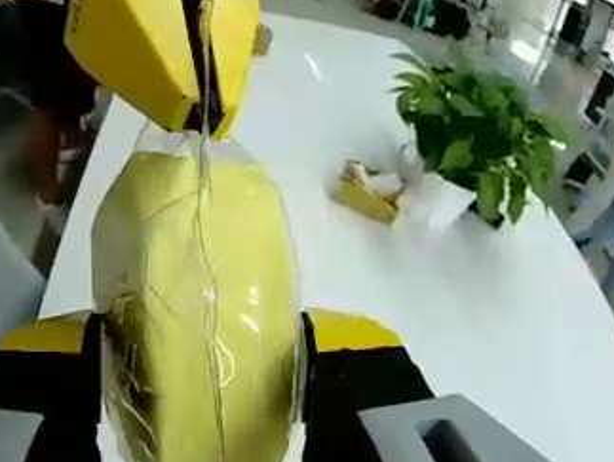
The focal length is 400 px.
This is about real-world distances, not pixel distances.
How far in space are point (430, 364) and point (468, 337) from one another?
10.5 cm

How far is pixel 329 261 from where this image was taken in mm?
672

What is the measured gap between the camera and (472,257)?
0.79m

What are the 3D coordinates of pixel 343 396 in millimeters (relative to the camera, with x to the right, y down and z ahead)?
(9, 34, 79)

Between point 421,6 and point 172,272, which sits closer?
point 172,272

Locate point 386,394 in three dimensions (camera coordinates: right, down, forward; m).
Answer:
(0.018, 0.034, 0.078)

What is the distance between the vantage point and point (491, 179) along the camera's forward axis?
0.65 metres

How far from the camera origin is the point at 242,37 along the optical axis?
8.7 cm

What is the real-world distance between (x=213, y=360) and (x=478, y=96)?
0.66 m

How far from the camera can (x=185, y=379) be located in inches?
2.96

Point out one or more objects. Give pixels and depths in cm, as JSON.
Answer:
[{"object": "bagged yellow block", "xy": [196, 326], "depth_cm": 7.7}]

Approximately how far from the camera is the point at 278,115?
0.95 metres

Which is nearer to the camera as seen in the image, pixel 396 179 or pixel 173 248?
pixel 173 248

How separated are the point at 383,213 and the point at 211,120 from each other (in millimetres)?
708

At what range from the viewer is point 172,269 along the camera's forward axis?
0.248ft

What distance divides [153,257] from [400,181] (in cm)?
74.6

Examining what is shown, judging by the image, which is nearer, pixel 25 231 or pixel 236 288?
pixel 236 288

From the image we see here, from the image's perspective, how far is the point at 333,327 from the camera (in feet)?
0.33
